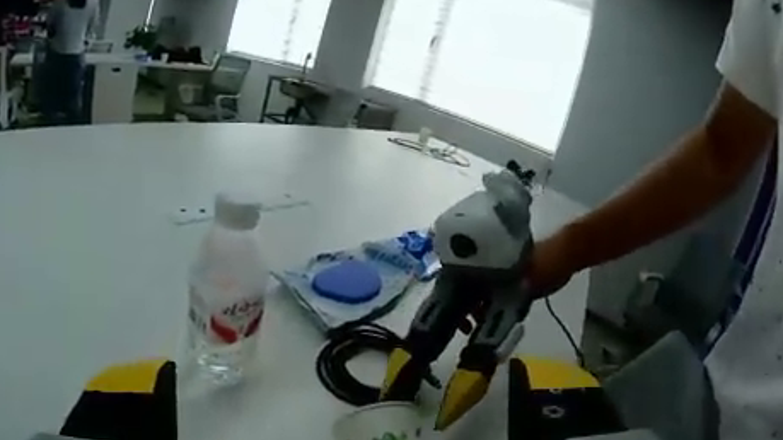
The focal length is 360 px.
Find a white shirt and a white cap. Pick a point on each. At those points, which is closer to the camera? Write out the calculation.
White shirt: at (72, 23), depth ≈ 174.5 cm
White cap: at (236, 210), depth ≈ 22.7 cm
Depths: 22.7 < 174.5
Answer: white cap
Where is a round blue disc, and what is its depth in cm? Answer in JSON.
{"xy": [353, 282], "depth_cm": 48.3}
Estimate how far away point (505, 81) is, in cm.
235.6
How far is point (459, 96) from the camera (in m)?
2.620
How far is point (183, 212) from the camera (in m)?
0.550
